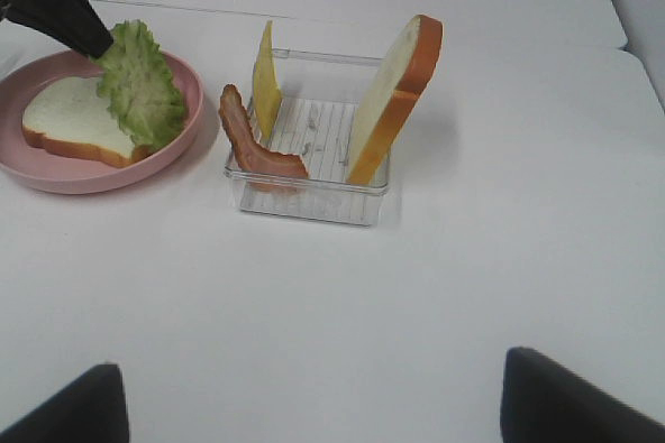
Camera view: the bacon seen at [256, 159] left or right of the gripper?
left
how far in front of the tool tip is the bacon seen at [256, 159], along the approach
36.2 centimeters
